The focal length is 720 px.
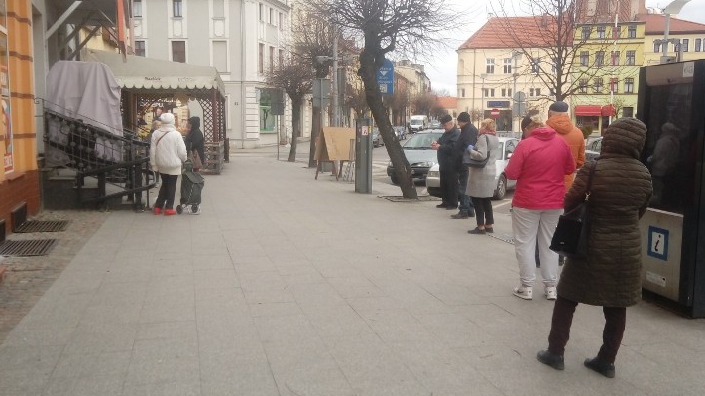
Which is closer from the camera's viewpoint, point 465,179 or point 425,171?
point 465,179

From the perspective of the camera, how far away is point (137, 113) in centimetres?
2704

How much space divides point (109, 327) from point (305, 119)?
60.7 m

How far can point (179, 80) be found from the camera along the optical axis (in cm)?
2042

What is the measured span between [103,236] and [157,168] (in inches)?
92.6

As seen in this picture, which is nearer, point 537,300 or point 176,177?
point 537,300

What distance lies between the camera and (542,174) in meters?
6.40

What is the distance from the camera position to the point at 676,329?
18.9ft

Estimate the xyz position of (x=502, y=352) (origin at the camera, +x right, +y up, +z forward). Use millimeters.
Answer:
(1073, -1108, 5119)

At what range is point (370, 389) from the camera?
4.40 meters

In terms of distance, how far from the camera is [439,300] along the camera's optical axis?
660 cm

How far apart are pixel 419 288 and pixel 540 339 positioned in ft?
5.94

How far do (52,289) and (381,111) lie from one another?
10036mm

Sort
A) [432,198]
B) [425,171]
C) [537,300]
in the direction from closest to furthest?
[537,300] → [432,198] → [425,171]

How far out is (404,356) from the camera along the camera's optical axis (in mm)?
5003

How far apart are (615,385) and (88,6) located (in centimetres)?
1477

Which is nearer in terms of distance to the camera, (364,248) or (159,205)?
(364,248)

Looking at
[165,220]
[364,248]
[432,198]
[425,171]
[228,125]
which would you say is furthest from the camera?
[228,125]

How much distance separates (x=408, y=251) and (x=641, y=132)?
4.84 metres

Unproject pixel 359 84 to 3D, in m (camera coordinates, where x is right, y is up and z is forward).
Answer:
(0.52, 8.45, 53.49)

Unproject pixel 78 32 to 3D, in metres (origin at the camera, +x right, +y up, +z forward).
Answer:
(-6.83, 4.14, 18.12)

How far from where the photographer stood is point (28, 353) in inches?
200

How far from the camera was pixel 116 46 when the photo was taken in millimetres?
25800
